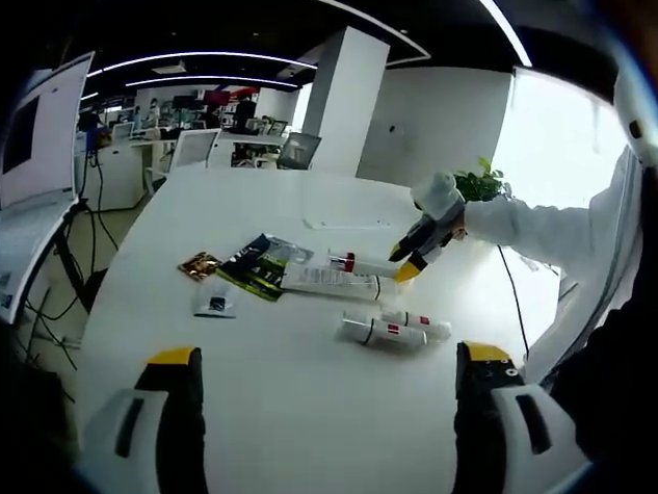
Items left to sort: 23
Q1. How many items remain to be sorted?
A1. 23 items

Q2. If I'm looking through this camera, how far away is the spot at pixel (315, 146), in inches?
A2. 78.2

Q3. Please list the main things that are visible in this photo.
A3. White tables, tubes, packets, chairs, a plant, a pillar and robotic grippers

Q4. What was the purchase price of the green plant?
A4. The photo cannot show its price.

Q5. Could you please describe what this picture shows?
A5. The picture shows a white table in an office with several tubes and small packets on it, a robotic gripper reaching towards them from the right, and two black gripper fingers with yellow tips in the foreground.

